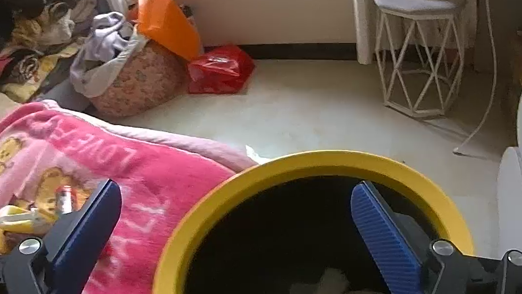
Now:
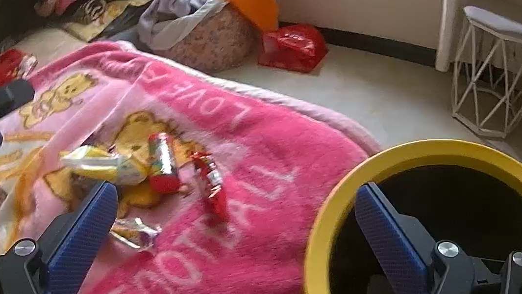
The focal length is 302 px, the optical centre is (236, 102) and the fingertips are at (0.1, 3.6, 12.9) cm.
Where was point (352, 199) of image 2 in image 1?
[199, 229]
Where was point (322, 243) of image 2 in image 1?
[169, 273]
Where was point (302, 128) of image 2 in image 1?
[174, 163]
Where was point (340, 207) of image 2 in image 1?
[187, 239]
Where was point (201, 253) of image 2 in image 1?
[93, 283]
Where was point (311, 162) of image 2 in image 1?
[180, 194]
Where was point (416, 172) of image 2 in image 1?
[274, 190]
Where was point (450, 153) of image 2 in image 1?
[307, 166]
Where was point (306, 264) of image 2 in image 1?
[154, 293]
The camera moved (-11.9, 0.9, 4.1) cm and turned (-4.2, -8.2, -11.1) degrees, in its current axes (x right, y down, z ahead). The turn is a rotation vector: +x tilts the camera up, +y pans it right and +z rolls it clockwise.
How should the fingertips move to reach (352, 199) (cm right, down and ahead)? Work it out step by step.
Same point in image 1: (199, 229)
Lens distortion: too large to triangulate
Depth by eye ≈ 24.9 cm
Right of the camera ≈ 10.4 cm
Down from the camera ≈ 8.7 cm
Offset = (right, down, depth) - fingertips = (10.4, 8.7, 24.9) - (0.1, 3.6, 12.9) = (10.3, 5.1, 12.0) cm
Would closing now pinch that exact spot? no
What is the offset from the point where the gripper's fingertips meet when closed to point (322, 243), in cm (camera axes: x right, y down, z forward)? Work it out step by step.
Same point in image 1: (169, 273)
Lens distortion: too large to triangulate
Depth by eye ≈ 21.3 cm
Right of the camera ≈ 6.8 cm
Down from the camera ≈ 11.1 cm
Offset = (right, down, depth) - fingertips = (6.8, 11.1, 21.3) - (0.1, 3.6, 12.9) = (6.7, 7.5, 8.4) cm
Would closing now pinch that exact spot? no
